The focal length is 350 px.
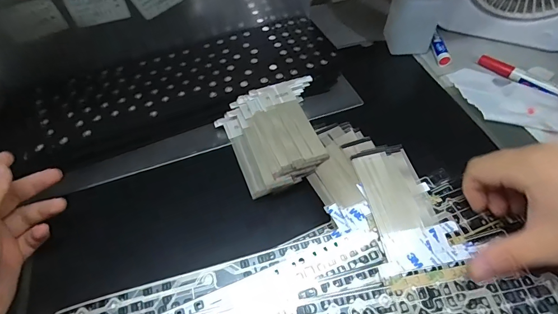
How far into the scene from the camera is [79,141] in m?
0.369

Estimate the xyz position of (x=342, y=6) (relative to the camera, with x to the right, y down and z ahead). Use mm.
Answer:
(105, -247, 569)

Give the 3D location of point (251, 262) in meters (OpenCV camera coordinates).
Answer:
(-0.022, 0.085, 0.279)

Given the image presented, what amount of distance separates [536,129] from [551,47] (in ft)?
0.548

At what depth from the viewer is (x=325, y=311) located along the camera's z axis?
24.7 centimetres

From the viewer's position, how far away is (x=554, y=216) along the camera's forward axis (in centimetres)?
23.0

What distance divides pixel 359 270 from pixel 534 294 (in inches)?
4.94

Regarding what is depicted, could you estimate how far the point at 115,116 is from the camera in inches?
15.34

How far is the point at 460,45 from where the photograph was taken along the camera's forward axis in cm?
50.6

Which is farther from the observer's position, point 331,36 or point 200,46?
point 331,36

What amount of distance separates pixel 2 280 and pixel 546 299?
41.1 centimetres

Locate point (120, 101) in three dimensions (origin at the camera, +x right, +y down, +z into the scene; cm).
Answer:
(-18.5, -6.5, 40.3)

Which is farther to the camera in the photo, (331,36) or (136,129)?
(331,36)

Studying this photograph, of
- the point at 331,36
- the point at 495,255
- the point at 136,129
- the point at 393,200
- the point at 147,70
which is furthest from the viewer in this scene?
the point at 331,36

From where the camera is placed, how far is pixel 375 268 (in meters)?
0.264

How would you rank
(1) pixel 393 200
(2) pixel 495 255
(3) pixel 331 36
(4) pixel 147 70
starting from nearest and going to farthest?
(2) pixel 495 255 → (1) pixel 393 200 → (4) pixel 147 70 → (3) pixel 331 36

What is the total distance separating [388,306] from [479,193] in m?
0.121

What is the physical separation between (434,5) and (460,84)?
106mm

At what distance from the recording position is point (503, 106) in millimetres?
418

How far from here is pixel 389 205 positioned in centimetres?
29.0

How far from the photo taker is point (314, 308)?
0.815 ft

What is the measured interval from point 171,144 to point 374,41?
0.329 m
